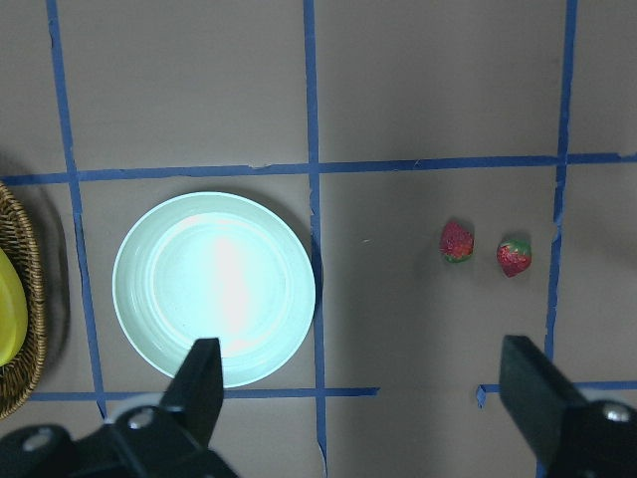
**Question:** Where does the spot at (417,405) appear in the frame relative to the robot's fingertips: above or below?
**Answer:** Below.

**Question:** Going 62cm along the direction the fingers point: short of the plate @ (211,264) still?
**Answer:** No.

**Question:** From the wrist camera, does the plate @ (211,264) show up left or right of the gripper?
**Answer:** left

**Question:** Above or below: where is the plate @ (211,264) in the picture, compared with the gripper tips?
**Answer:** Above.

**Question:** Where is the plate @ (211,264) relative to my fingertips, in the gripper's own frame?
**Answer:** 13.3cm to the left, 5.1cm down, 29.6cm forward.

